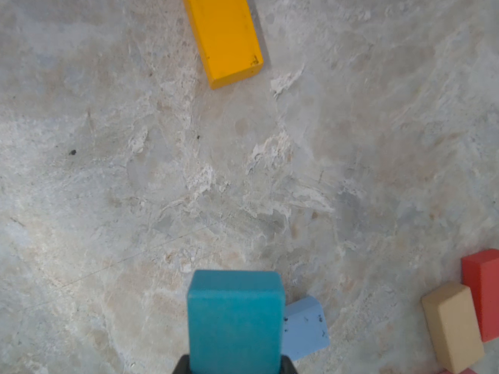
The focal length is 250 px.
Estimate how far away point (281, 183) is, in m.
0.162
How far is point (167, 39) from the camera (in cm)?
13.8
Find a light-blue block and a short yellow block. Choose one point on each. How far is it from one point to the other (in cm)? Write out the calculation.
Light-blue block: at (234, 299), depth ≈ 7.5 cm
Short yellow block: at (219, 17), depth ≈ 12.8 cm
Gap across the image ≈ 11.8 cm
Depth gap = 12.8 − 7.5 = 5.3 cm
Straight-line distance = √(gap across the image² + depth gap²) = √(11.8² + 5.3²) = 12.9 cm
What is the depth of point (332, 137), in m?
0.164
